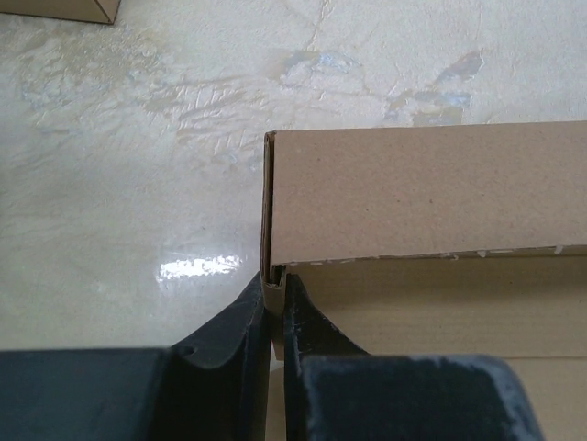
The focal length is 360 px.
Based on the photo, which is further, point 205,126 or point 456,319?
point 205,126

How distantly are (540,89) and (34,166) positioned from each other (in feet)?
0.970

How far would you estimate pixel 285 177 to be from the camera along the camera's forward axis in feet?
0.330

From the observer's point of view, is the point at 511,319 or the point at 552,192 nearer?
the point at 552,192

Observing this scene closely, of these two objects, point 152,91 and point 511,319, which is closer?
point 511,319

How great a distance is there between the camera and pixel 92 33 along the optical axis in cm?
22.0

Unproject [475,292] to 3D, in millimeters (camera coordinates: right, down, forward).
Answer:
(85, 33, 171)

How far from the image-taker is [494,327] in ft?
0.563

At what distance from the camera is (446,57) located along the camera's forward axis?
21.0cm

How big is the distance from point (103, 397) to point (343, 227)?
0.067 meters

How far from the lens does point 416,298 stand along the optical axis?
171 millimetres

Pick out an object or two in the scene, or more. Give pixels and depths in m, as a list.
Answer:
- paper box (422,194): 0.095 m

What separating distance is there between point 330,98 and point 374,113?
0.088 feet

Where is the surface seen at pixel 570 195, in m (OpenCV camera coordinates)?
(0.072, -0.007, 0.094)

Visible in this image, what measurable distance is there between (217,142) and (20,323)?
14.2 centimetres

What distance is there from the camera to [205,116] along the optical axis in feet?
0.679

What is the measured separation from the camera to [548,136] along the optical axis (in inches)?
4.21

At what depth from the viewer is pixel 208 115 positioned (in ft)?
0.679
